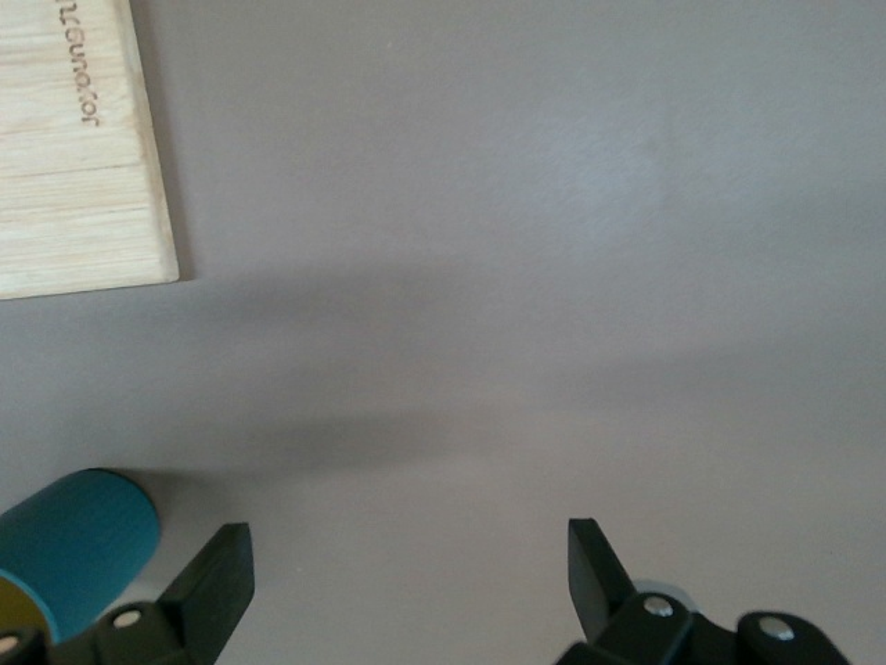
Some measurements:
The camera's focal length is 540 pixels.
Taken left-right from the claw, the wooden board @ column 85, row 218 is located 18 cm to the left.
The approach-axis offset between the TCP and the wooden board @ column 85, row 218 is 14 cm.
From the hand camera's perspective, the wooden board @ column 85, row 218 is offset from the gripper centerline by 11 cm up.
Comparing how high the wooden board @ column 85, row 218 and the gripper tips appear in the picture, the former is higher.
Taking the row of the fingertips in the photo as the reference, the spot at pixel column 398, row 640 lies below it.
